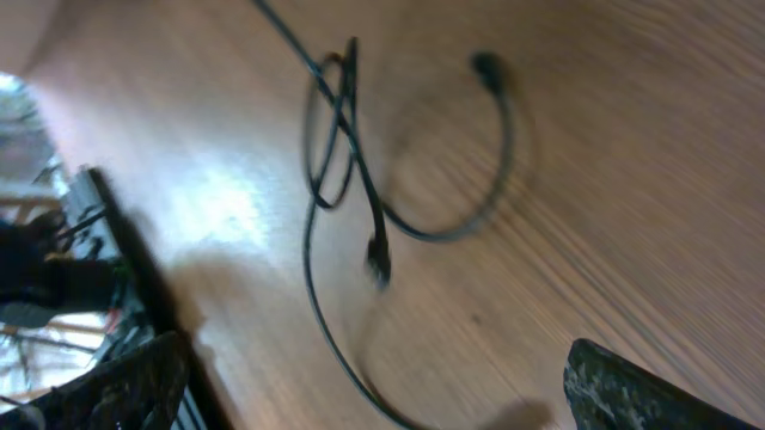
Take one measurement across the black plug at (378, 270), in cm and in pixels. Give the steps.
Real span ≈ 4.1 cm
Edges: (378, 239), (378, 288)
Span in pixels = 288 - 239 = 49 px
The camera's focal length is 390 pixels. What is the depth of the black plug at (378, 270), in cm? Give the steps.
Depth = focal length · real span / span in pixels = 390 · 4.1 / 49 = 32.6 cm
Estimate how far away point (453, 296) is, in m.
0.298
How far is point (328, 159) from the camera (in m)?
0.369
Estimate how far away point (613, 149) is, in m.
0.262
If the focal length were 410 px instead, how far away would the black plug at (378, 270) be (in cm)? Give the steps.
Depth = focal length · real span / span in pixels = 410 · 4.1 / 49 = 34.3 cm
